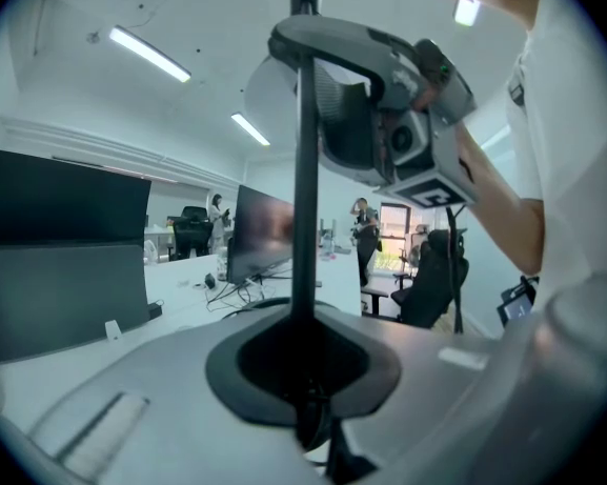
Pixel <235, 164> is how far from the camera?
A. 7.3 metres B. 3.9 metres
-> B.
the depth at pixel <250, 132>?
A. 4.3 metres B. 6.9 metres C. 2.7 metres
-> C.
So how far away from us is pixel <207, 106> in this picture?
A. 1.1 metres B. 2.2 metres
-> B.
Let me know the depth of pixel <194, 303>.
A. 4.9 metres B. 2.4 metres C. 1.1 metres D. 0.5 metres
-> D.
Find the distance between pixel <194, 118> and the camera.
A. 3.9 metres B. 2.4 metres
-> B.
